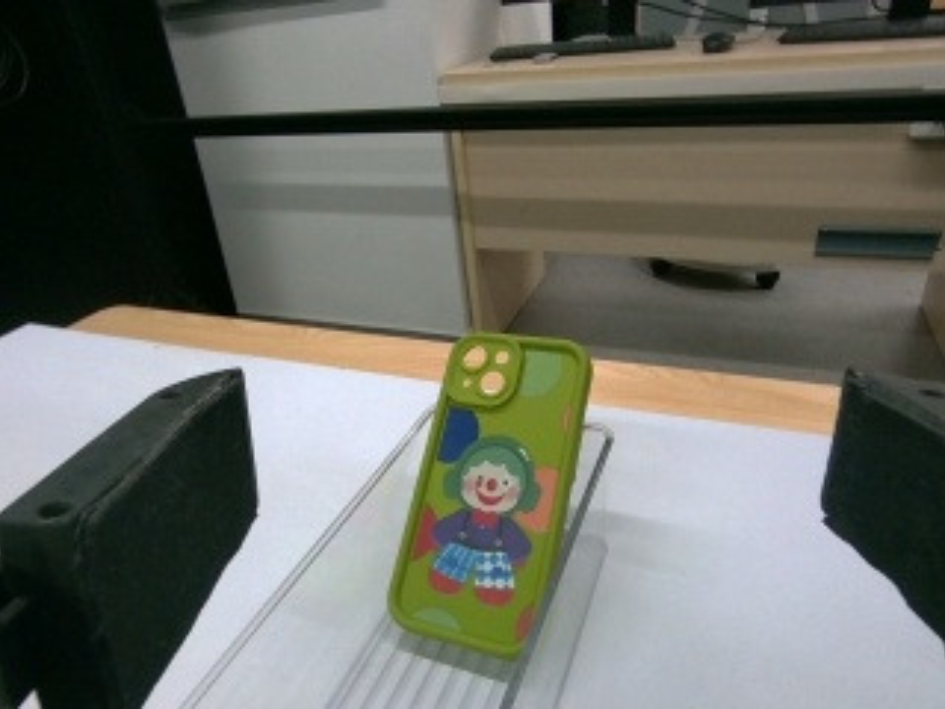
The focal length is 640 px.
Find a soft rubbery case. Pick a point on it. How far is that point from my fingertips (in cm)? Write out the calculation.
Where the fingertips would meet: at (533, 390), depth ≈ 11.2 cm
Soft rubbery case: at (485, 524), depth ≈ 30.0 cm
Ahead = object depth - fingertip depth = 30.0 - 11.2 = 18.8 cm
Right of the fingertips ≈ -0.7 cm
Down from the fingertips ≈ 7.4 cm
Total distance = sqrt(ahead^2 + right^2 + down^2) = sqrt(18.8^2 + (-0.7)^2 + 7.4^2) = 20.2 cm
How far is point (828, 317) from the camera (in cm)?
181.3
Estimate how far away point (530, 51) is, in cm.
153.1
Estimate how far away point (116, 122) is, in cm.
145.9
